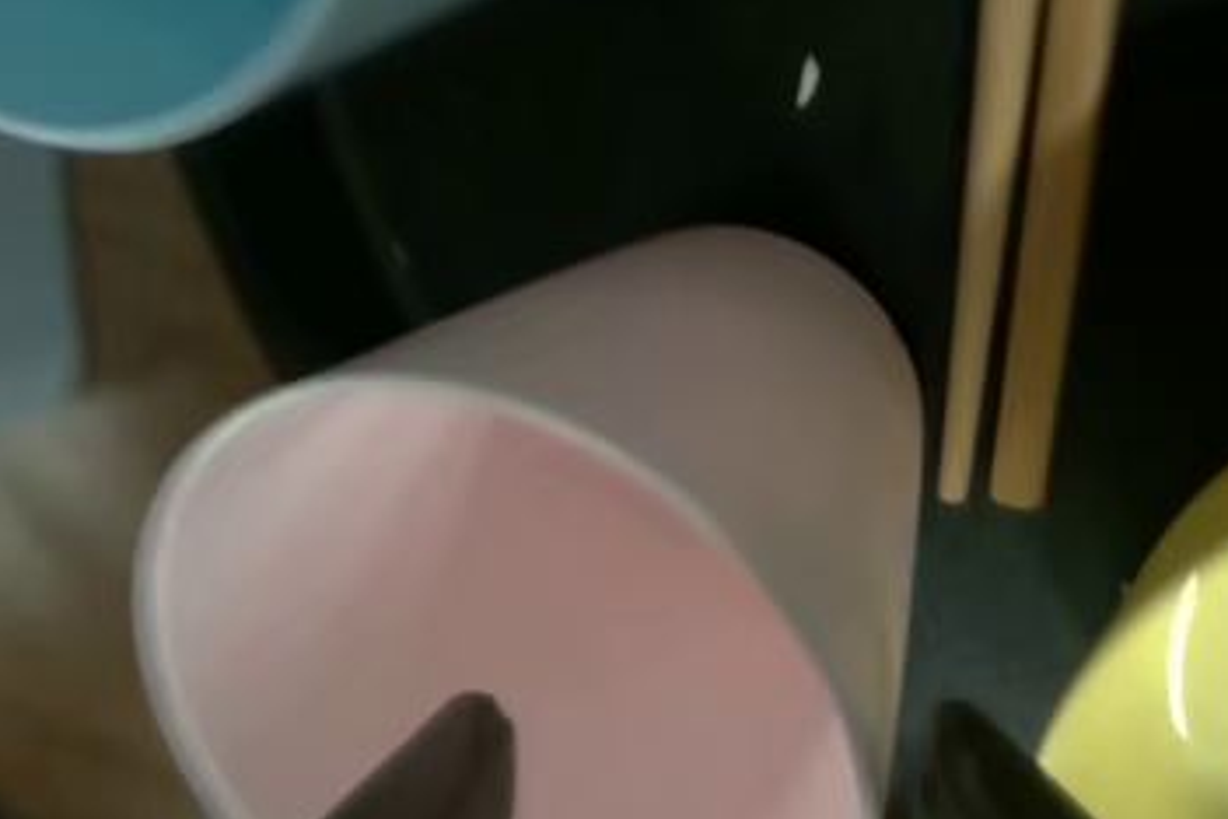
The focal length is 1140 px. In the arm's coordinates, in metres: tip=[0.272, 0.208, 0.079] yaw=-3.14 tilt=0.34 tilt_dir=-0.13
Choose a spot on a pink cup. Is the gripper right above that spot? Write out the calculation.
Pink cup: pixel (627, 407)
Going straight down, the gripper lands at: (870, 426)
Error right in the picture: about -0.012 m
Error up in the picture: about 0.024 m
Picture right, in the arm's axes = (cos(yaw), sin(yaw)) = (cos(-3.14), sin(-3.14)) = (-1.000, -0.002)
Picture up, in the arm's axes = (-sin(yaw), cos(yaw)) = (0.002, -1.000)
Move = error right * picture right + error up * picture up = -0.012 * (-1.000, -0.002) + 0.024 * (0.002, -1.000) = (0.012, -0.024) m
New position = tip + move = (0.272, 0.208) + (0.012, -0.024) = (0.284, 0.184) m
Length of the move = sqrt(0.012^2 + (-0.024)^2) = 0.027 m
Lined up (within 0.02 m)? 0.027 >= 0.02, so no
